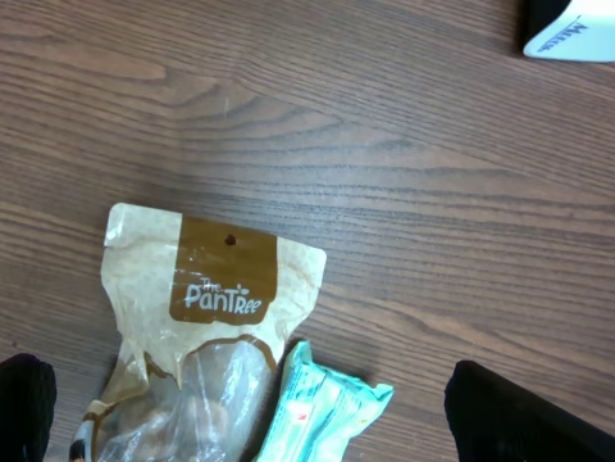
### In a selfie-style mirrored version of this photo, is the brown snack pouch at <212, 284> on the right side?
yes

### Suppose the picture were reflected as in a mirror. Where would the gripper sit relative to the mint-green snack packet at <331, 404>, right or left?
right

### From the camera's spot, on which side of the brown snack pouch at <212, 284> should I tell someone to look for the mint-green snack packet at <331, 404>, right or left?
right

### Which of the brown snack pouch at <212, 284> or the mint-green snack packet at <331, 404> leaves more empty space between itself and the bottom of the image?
the brown snack pouch

